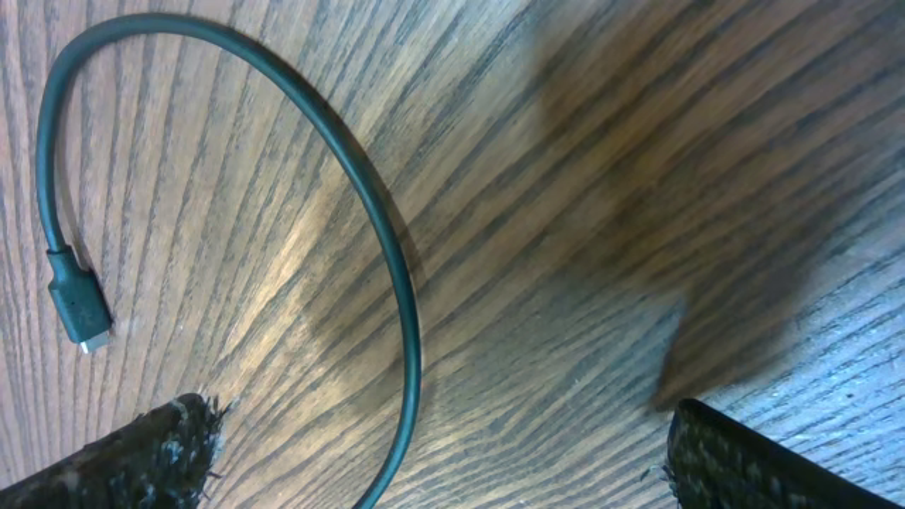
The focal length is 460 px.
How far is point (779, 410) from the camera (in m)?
0.09
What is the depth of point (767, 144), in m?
0.07
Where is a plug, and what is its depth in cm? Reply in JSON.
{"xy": [78, 306], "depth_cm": 15.4}
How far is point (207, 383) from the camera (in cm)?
16.2
